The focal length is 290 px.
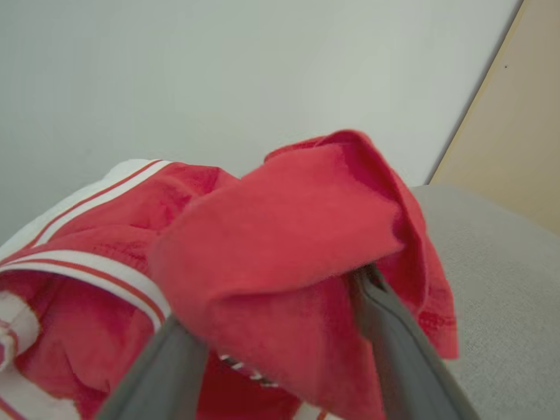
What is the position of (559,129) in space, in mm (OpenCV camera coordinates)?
(793, -232, 753)

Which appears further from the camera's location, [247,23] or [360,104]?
[360,104]

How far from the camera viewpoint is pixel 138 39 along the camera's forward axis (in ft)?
1.34

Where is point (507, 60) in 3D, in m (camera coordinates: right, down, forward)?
(0.672, -0.444, 0.810)

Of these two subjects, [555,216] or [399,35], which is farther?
[555,216]

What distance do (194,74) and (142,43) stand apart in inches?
3.20

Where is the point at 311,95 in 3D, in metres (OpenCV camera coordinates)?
(0.066, -0.238, 0.607)

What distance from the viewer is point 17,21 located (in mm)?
336

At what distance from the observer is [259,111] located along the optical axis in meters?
0.56

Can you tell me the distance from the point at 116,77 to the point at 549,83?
1051 millimetres

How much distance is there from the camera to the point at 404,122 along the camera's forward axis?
0.82m

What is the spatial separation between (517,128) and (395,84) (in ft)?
1.49

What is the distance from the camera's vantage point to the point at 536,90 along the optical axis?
0.77 metres

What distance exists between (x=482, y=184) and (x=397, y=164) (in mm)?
309

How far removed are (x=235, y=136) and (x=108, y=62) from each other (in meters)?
0.23

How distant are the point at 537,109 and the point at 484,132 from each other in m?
0.15

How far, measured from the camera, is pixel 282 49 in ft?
1.72

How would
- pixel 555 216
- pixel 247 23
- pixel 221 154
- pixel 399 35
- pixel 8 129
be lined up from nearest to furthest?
pixel 8 129
pixel 247 23
pixel 221 154
pixel 399 35
pixel 555 216

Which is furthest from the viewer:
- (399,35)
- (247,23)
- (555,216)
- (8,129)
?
(555,216)

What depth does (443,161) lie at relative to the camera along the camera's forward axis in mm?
1071

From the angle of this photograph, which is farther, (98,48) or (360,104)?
(360,104)

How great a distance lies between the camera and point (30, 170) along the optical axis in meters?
0.41

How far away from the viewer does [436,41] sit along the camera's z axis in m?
0.72
